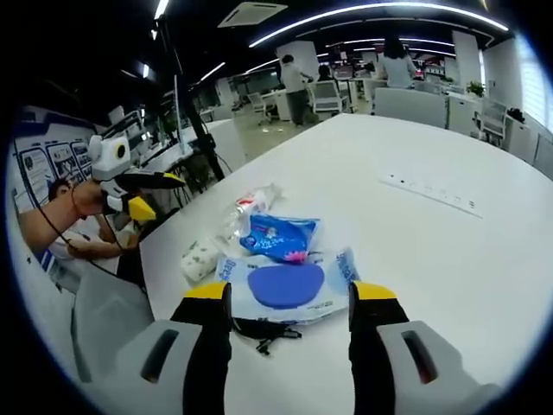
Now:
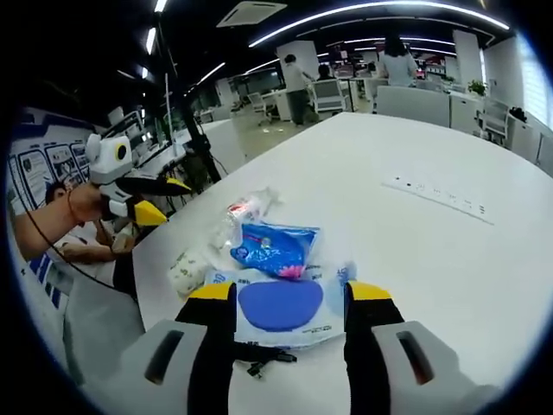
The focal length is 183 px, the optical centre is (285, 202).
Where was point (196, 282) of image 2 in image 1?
[207, 269]
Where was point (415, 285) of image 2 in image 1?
[407, 270]
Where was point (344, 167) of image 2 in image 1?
[342, 165]
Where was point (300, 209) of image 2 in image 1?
[302, 203]
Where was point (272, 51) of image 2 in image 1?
[272, 51]
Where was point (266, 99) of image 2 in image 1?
[266, 99]
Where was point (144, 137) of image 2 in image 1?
[144, 137]
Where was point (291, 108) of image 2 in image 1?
[291, 108]
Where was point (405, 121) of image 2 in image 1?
[402, 122]
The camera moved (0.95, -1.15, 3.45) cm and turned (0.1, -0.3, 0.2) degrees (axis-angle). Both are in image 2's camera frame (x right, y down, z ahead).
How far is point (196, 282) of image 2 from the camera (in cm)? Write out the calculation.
In image 1: (207, 269)
Lens distortion: too large to triangulate
Depth by eye: about 25.0 cm
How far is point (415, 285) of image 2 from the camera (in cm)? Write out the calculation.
In image 1: (407, 270)
Lens distortion: too large to triangulate
Depth by eye: about 18.5 cm
